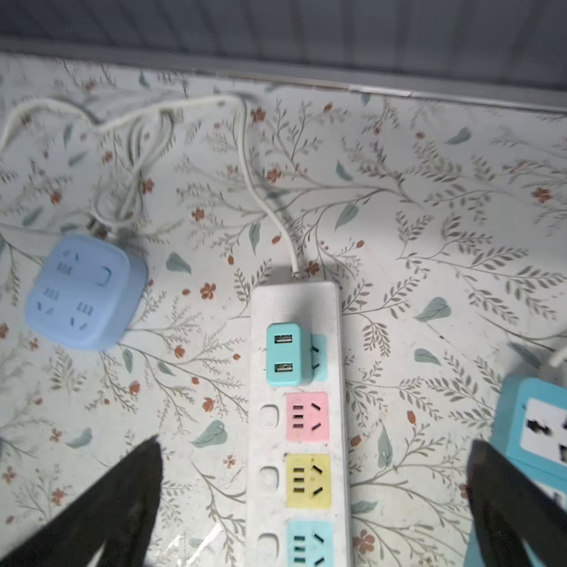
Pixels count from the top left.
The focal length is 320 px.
Q: Find the blue power strip seen at (545, 416) in the image. Is the teal plug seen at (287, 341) to the right or left of it?
A: left
Q: To get to the white power strip seen at (293, 536), what vertical direction in the photo does the teal plug need to move in?
A: down
Q: hey, in this photo is the white power strip seen at (293, 536) on the left or right side of the blue power strip seen at (545, 416)?
A: left
